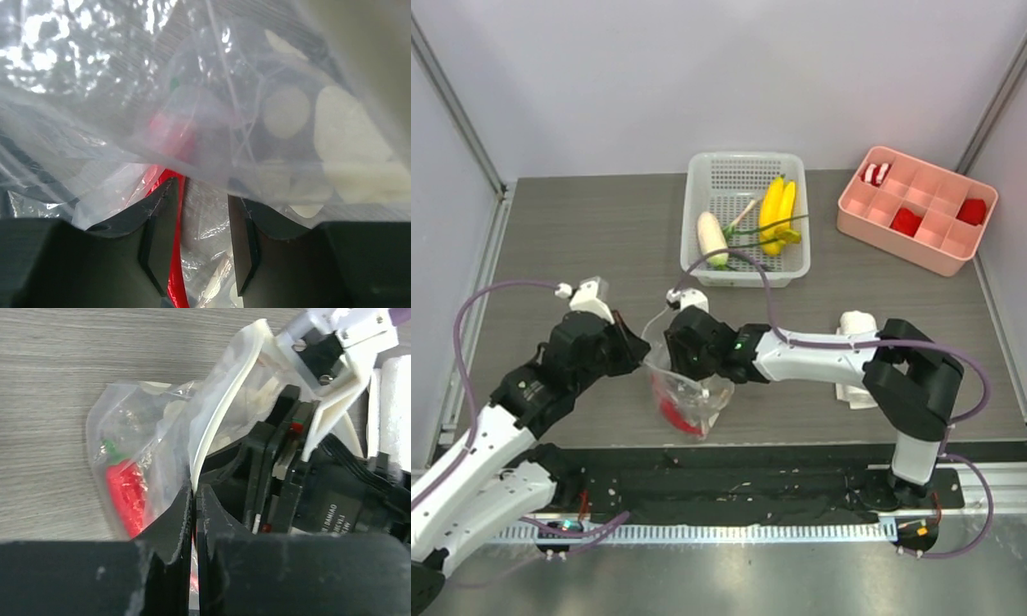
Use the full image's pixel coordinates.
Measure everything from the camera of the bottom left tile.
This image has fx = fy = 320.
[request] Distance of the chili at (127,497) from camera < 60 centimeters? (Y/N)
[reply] Y
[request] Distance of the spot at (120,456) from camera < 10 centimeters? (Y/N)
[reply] N
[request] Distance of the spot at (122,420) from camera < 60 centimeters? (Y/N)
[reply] Y
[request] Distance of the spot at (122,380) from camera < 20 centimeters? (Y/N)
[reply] N
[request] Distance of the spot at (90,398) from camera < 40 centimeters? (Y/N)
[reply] Y
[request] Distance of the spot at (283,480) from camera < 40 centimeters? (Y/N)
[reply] Y
